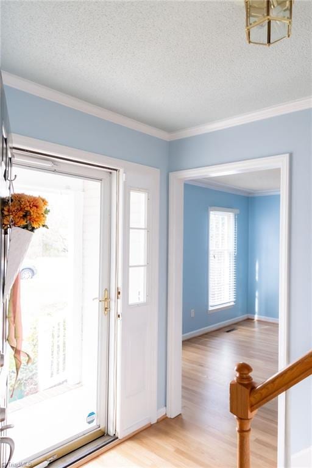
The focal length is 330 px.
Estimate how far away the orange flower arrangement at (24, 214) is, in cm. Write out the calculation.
Edges: (0, 211), (49, 211)
Actual span ≈ 22.6 cm
Span in the image = 49 - 0 = 49 px
Depth = focal length · actual span / span in the image = 330 · 22.6 / 49 = 152.2 cm
